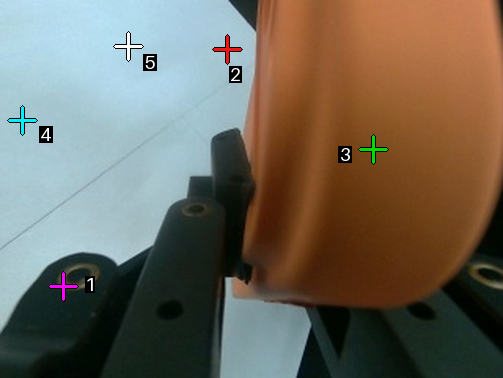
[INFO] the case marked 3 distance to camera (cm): 4.9
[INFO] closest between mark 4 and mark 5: mark 4
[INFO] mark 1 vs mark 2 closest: mark 1
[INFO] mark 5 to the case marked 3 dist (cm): 30.0
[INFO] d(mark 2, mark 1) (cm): 38.8
